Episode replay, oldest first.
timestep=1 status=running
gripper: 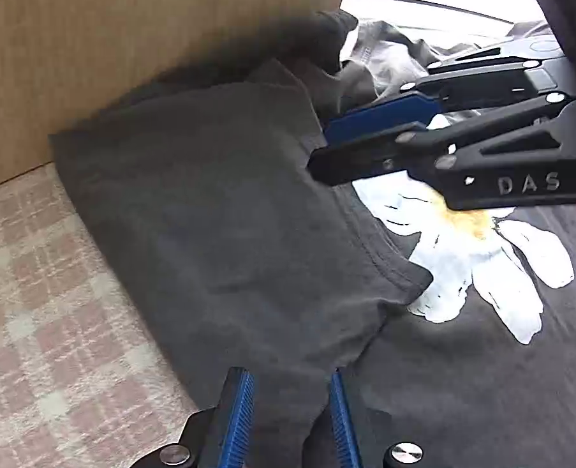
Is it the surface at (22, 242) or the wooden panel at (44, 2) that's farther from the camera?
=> the surface at (22, 242)
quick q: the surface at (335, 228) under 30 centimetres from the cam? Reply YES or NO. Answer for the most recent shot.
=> YES
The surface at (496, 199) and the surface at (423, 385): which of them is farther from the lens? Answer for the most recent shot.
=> the surface at (423, 385)
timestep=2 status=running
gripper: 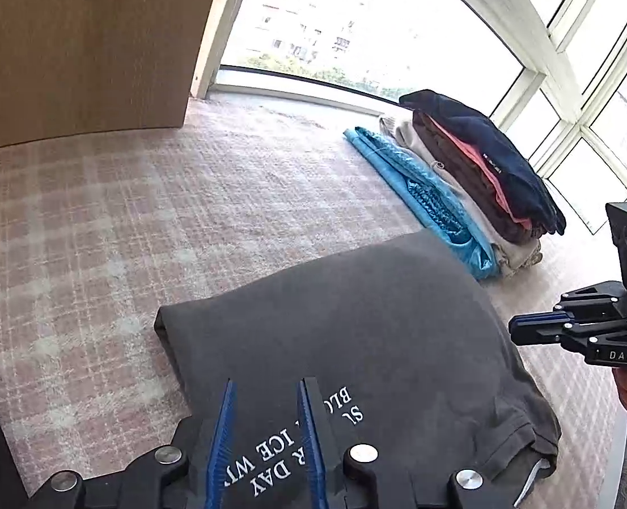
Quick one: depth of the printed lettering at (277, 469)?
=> approximately 13.1 centimetres
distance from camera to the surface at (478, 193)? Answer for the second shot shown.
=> approximately 39.9 centimetres
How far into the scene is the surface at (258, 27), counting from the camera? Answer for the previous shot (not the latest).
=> approximately 21.6 centimetres
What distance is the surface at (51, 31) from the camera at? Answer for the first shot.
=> approximately 13.9 centimetres
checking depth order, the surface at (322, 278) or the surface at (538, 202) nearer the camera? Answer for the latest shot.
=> the surface at (322, 278)
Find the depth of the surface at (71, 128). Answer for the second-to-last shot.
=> approximately 18.1 centimetres
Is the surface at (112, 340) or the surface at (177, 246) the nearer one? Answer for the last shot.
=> the surface at (112, 340)
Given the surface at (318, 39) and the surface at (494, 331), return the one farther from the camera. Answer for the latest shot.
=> the surface at (318, 39)
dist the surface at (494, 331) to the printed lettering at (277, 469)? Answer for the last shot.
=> approximately 21.2 centimetres
